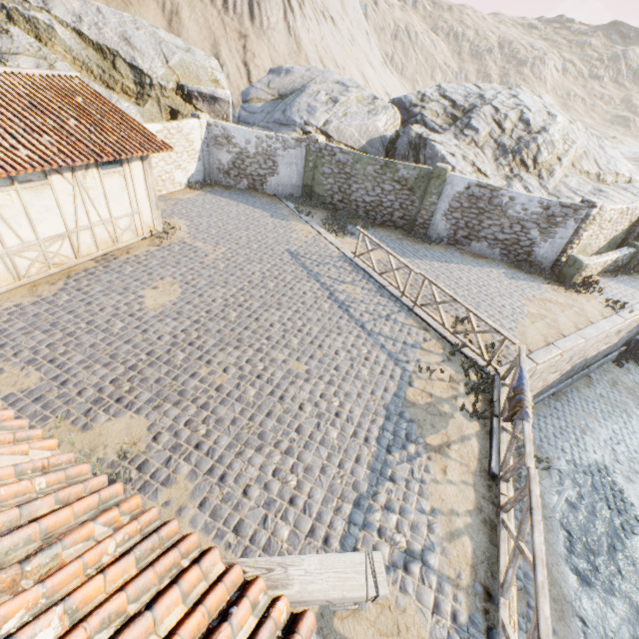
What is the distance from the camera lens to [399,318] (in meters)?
10.1

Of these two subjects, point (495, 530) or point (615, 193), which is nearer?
point (495, 530)

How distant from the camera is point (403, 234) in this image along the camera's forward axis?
15562mm

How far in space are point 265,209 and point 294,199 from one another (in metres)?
2.03

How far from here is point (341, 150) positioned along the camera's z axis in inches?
606

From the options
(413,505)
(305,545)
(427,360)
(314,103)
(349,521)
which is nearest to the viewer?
(305,545)

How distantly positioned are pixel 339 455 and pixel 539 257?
44.0 feet

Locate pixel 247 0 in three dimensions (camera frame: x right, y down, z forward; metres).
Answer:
(-7.74, -34.10, 34.16)

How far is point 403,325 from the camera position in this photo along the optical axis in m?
9.78

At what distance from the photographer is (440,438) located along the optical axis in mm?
6777

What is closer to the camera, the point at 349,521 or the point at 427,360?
the point at 349,521

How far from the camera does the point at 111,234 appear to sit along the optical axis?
1057 cm

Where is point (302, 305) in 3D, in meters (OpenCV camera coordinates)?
(-0.54, -0.45, 9.91)

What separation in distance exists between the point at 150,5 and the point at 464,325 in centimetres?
4112

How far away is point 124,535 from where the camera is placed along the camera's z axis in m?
2.05

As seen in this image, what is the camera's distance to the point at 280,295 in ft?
33.3

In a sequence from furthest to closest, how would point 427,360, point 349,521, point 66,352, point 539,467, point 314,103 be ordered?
point 314,103 > point 539,467 > point 427,360 > point 66,352 > point 349,521

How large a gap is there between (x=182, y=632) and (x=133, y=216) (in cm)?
1219

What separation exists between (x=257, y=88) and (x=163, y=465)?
22.1 m

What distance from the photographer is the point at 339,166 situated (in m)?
15.8

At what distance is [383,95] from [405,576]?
2306 inches

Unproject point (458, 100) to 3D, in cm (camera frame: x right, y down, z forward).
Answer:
(920, -1447, 2109)

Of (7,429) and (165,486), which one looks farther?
(165,486)
